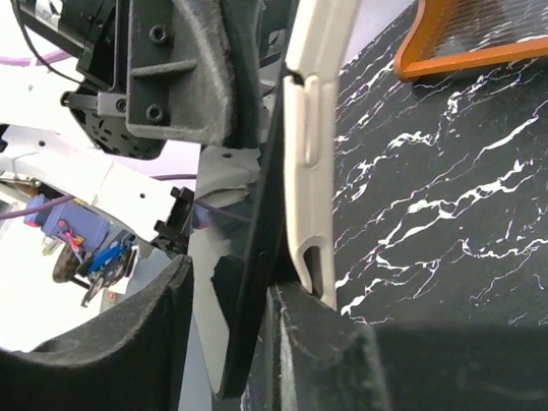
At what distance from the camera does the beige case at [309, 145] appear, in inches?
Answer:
3.5 in
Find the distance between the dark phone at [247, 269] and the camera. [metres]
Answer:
0.114 m
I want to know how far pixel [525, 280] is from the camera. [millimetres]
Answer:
334 mm
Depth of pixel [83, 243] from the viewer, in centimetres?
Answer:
105.9 cm
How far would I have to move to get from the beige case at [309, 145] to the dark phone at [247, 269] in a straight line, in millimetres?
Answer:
40 mm
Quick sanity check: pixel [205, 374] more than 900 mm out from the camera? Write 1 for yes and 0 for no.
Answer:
0
